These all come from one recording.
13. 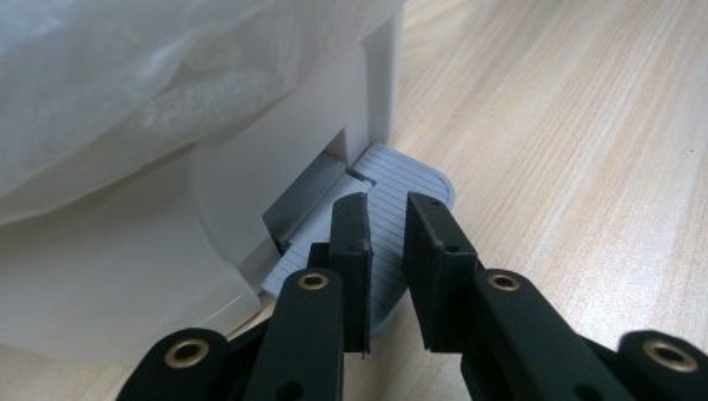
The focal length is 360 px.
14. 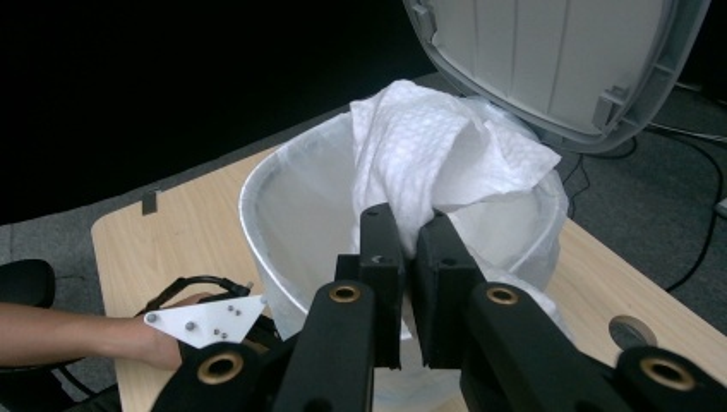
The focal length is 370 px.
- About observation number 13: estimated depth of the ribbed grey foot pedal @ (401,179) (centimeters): 13
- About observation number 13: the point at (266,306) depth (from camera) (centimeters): 10
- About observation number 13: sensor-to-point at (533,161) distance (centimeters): 15
